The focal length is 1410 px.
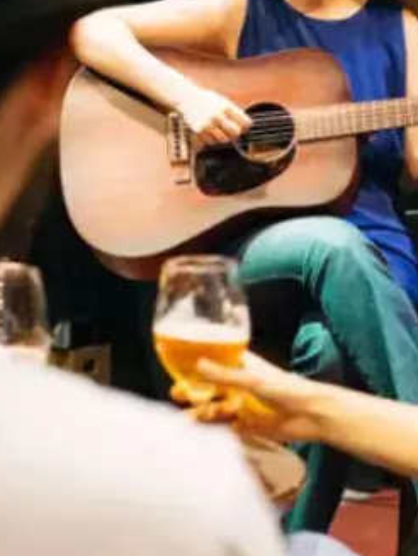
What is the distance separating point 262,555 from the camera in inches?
24.3

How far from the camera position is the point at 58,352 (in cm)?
273

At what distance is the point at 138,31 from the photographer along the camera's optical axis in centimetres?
235

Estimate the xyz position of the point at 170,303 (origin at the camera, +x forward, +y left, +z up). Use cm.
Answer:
(130, 4, -2)

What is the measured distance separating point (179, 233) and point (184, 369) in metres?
0.97

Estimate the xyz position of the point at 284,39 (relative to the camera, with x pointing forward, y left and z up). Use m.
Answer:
(2.27, -0.12, 0.39)

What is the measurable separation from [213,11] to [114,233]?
40 cm

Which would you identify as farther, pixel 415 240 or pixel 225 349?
pixel 415 240

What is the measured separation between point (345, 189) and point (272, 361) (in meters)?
0.29

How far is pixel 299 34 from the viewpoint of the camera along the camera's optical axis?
7.44 ft

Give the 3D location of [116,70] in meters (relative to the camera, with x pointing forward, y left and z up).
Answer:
(2.32, 0.15, 0.34)

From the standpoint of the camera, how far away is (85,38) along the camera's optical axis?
7.69ft

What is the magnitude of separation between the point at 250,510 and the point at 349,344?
1509mm

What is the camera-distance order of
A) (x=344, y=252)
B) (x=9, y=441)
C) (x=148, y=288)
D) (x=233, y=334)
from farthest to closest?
1. (x=148, y=288)
2. (x=344, y=252)
3. (x=233, y=334)
4. (x=9, y=441)

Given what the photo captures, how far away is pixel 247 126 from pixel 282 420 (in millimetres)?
912

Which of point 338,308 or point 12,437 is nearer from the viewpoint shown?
point 12,437

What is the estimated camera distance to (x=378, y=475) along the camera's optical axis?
2.24 metres

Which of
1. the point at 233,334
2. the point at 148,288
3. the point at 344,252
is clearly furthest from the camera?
the point at 148,288

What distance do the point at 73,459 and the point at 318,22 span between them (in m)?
1.76

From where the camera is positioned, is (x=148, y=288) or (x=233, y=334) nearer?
(x=233, y=334)

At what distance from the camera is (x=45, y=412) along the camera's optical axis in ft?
1.99

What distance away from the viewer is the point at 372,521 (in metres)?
2.23

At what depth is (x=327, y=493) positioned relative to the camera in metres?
2.11
